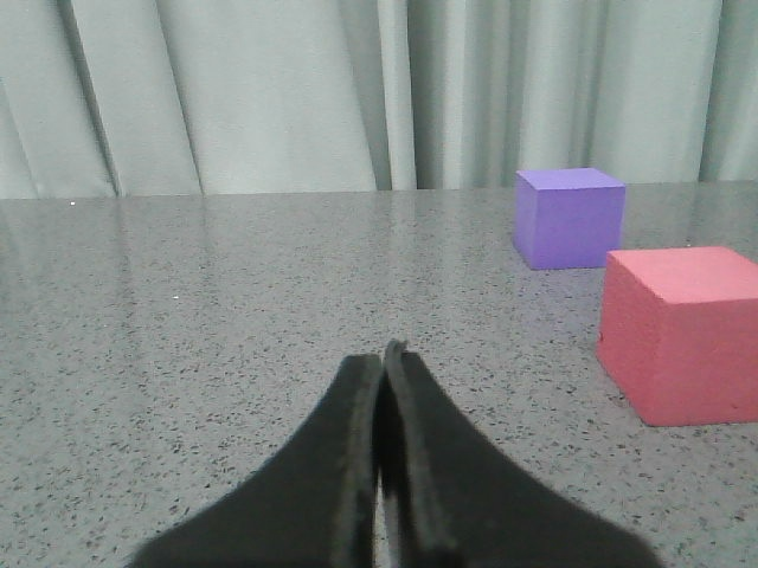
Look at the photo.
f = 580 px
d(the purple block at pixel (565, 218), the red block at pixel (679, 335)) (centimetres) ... 17.9
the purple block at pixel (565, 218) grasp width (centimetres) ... 7.5
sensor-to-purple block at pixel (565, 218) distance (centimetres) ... 40.3
